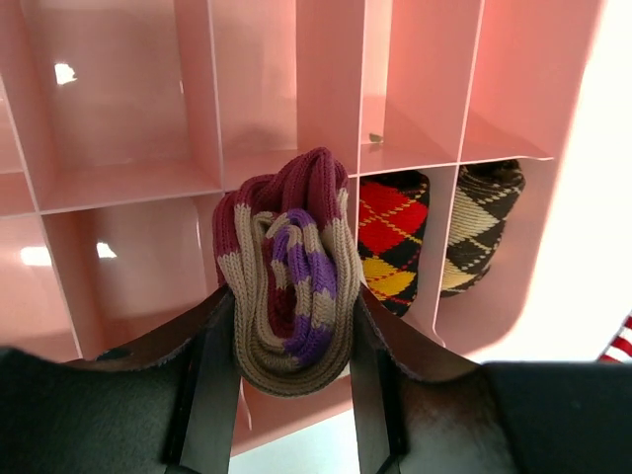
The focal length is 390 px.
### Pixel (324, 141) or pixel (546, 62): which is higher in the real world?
pixel (546, 62)

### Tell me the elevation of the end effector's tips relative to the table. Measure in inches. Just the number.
3.5

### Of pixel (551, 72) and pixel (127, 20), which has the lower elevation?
pixel (127, 20)

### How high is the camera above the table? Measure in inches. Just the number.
8.2

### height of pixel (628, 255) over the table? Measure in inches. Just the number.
0.0

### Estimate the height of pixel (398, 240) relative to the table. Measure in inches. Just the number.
2.5

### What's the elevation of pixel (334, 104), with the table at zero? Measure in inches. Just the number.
1.6

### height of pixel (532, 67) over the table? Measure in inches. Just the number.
2.2

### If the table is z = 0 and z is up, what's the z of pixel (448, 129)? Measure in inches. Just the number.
2.2

